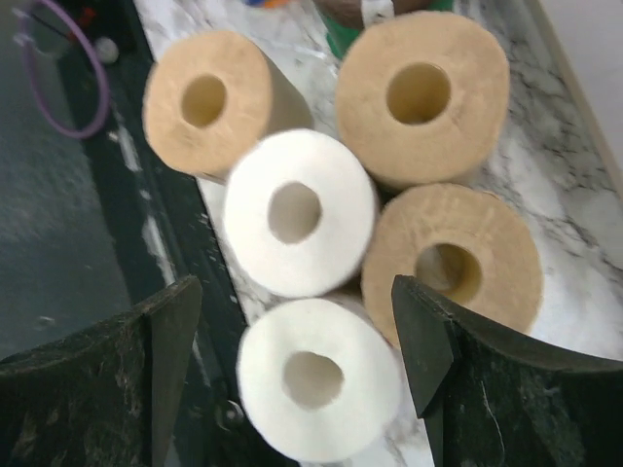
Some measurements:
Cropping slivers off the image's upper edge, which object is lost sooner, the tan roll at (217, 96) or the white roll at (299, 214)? the tan roll
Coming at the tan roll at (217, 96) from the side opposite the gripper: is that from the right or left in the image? left
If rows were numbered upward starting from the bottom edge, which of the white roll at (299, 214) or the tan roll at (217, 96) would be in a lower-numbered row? the white roll
